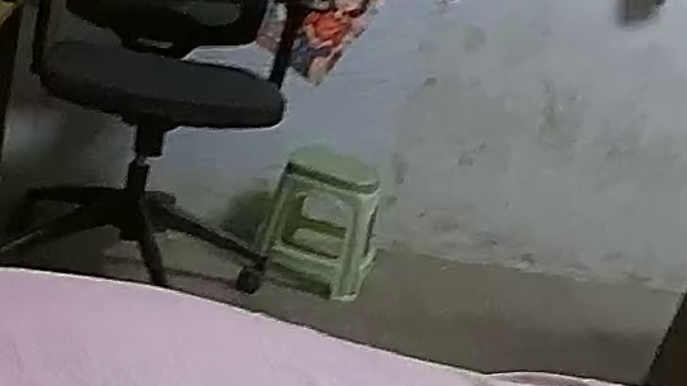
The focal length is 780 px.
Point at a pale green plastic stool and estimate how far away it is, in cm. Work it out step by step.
Pixel: (327, 195)
Endpoints: (272, 204), (374, 238)
Size in the image = sqrt((374 - 272)^2 + (238 - 204)^2) = 108 px
Actual size ≈ 27.0 cm
Depth = focal length * actual size / size in the image = 780 * 27.0 / 108 = 195.0 cm
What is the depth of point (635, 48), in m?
2.236
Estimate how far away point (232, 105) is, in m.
1.451
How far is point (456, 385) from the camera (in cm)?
57.1
